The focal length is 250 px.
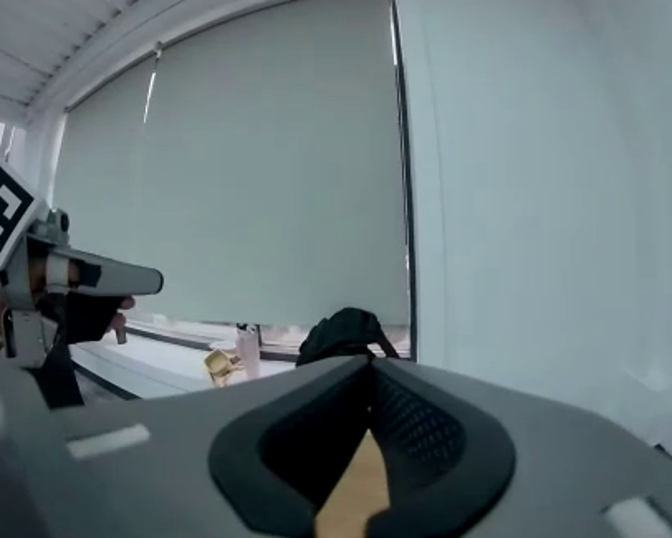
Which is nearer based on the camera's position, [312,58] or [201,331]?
[312,58]

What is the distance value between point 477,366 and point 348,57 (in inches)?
61.01

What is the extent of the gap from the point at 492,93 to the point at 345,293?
1063 millimetres

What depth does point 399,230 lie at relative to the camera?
1079 mm

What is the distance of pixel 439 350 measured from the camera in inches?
33.97

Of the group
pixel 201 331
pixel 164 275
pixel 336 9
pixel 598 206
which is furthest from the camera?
pixel 201 331

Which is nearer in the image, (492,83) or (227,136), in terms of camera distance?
(492,83)

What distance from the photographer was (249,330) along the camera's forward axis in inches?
46.10

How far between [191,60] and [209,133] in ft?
2.149

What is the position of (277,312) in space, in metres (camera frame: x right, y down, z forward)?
(-0.294, 0.216, 1.250)

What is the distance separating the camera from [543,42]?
0.581 m

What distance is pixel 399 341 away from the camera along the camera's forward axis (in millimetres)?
1175

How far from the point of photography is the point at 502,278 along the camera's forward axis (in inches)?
30.56

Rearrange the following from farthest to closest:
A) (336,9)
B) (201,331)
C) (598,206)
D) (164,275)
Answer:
(201,331) > (164,275) > (336,9) > (598,206)

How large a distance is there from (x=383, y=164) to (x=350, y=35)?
77.2 centimetres

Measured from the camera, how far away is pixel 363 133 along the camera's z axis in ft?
3.453

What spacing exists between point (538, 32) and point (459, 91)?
564mm

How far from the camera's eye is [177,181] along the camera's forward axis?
1.319 metres

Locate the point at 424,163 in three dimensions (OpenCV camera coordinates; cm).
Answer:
(31.3, -37.7, 80.0)

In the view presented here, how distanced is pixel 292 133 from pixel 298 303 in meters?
0.840

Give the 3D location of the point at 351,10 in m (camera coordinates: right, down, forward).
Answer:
(0.038, -1.417, 0.955)

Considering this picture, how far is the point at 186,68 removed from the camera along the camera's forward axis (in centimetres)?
124.3

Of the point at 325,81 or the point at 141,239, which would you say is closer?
the point at 325,81
